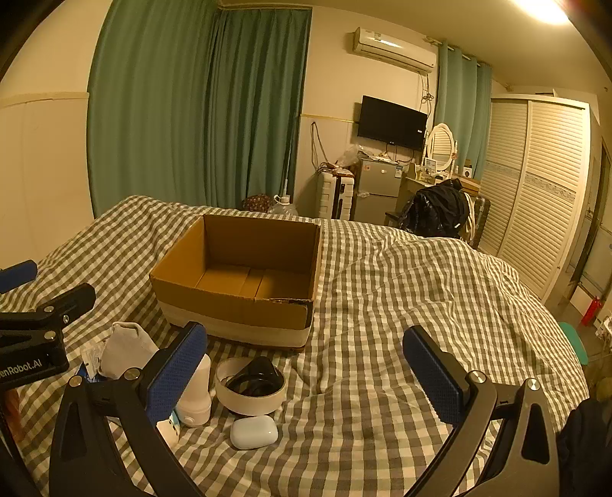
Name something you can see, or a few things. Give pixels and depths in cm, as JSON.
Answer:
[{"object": "grey cloth pouch", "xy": [126, 350], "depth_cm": 16.8}, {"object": "white bottle", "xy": [195, 393], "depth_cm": 19.4}, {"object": "white earbud case", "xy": [254, 431], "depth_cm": 17.9}, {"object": "checked duvet", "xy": [420, 306], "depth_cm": 35.7}]

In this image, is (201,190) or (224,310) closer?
(224,310)

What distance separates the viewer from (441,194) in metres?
1.260

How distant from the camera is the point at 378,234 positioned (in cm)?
57.5

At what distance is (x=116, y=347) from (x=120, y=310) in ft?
0.535

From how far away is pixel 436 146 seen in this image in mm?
2050

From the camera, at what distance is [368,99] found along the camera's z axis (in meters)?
1.839

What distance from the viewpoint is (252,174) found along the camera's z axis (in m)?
2.284

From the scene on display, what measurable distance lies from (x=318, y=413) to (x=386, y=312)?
21.4 centimetres

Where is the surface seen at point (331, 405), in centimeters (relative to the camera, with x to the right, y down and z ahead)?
(2.7, 15.1, 20.4)

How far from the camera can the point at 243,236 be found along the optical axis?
420 millimetres

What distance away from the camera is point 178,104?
4.142 feet

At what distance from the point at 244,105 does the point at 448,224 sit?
2.073 metres

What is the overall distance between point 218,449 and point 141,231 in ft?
1.408

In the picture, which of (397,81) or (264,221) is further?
(397,81)

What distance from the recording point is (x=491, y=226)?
2.102m

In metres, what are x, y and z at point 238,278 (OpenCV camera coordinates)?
(-0.126, 0.042, 0.428)

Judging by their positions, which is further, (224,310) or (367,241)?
(367,241)
